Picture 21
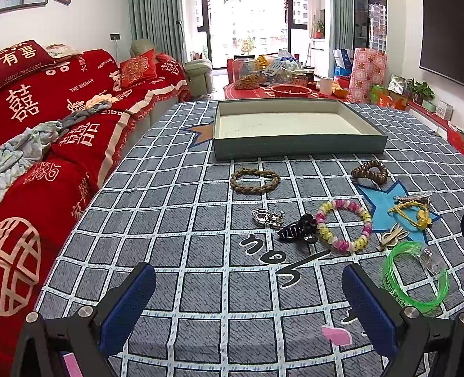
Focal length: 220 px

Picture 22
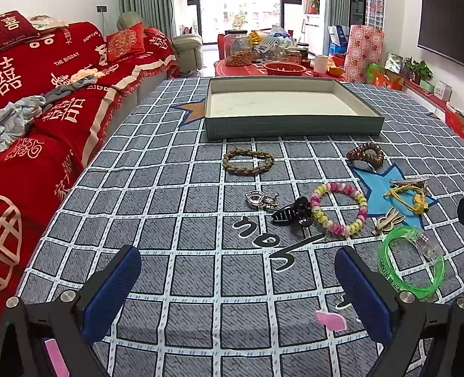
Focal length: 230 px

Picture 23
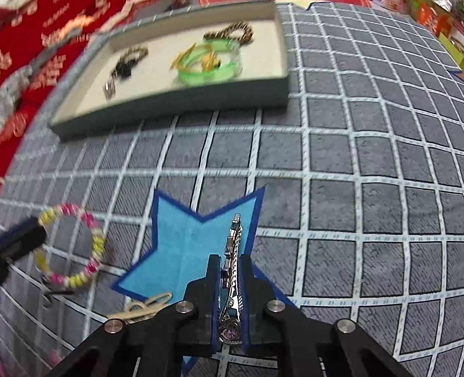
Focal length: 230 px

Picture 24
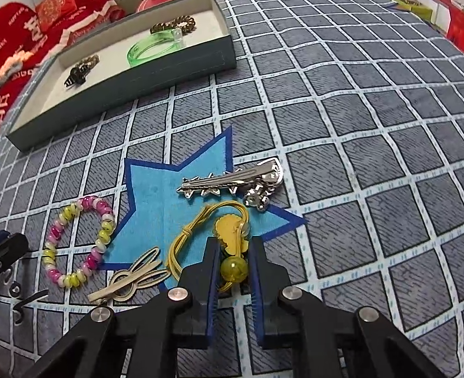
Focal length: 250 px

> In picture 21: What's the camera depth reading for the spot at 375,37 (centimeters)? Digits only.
195.5
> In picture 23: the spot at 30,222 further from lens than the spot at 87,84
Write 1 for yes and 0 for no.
0
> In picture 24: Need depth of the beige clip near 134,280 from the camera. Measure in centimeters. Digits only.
13.4
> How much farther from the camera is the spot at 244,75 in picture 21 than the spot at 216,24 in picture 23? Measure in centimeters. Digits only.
94.6
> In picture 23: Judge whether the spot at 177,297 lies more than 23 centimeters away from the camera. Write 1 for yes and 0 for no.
0
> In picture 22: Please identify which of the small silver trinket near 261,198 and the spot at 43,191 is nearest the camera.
small silver trinket near 261,198
